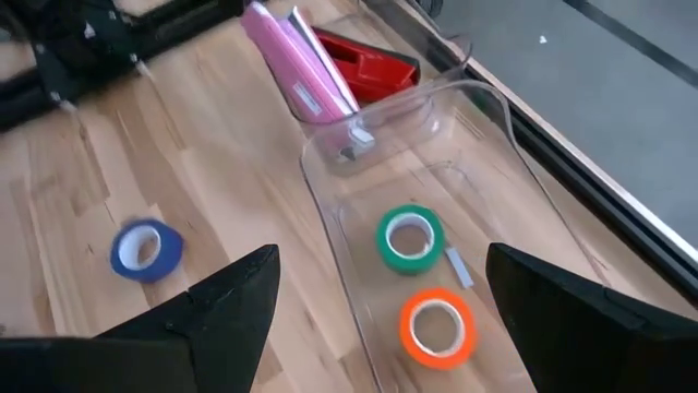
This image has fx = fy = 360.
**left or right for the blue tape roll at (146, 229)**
left

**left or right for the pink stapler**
left

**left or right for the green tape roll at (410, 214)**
right

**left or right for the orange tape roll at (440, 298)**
right

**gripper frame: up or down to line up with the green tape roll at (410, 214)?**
down

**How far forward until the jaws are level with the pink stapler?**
256 mm

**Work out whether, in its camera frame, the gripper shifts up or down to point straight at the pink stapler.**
up

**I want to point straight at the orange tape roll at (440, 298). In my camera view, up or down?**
down

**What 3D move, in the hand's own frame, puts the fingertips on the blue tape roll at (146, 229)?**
left by 222 mm / down by 101 mm / forward by 225 mm

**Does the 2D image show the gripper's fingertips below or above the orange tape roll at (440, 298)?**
above

